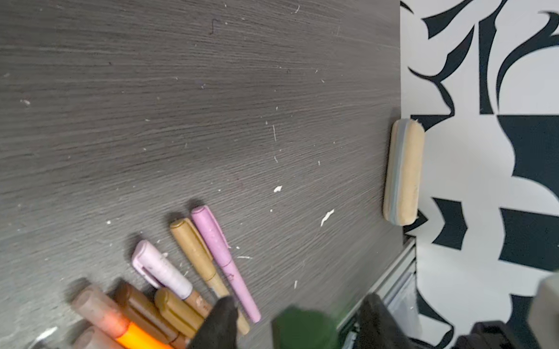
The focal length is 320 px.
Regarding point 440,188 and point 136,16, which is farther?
point 440,188

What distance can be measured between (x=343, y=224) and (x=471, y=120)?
1.137 ft

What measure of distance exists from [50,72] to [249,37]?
166 millimetres

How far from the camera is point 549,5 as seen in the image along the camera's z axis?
1.586 ft

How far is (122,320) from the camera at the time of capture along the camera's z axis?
0.228m

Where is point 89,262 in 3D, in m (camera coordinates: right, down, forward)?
(-0.120, 0.050, 0.220)

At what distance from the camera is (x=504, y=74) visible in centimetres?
54.6

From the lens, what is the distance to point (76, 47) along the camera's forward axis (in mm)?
196

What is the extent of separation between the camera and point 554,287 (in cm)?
9.2

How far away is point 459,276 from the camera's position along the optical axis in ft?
2.225

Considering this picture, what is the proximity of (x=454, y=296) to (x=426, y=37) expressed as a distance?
0.510 metres

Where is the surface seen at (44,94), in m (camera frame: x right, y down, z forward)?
(-0.134, -0.044, 0.188)

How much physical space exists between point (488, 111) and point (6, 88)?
675mm

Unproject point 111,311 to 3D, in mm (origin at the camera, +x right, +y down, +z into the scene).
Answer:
(-106, 79, 223)

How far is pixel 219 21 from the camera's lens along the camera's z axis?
27.1 centimetres

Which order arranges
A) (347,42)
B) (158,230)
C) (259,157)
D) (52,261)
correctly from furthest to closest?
(347,42) → (259,157) → (158,230) → (52,261)

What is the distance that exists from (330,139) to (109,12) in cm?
29.2

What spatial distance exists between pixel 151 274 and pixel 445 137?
59.5cm

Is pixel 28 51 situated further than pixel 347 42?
No

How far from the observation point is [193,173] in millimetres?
271

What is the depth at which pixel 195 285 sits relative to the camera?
287 mm

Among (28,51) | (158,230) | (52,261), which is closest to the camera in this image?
(28,51)

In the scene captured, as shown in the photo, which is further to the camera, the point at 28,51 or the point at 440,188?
the point at 440,188
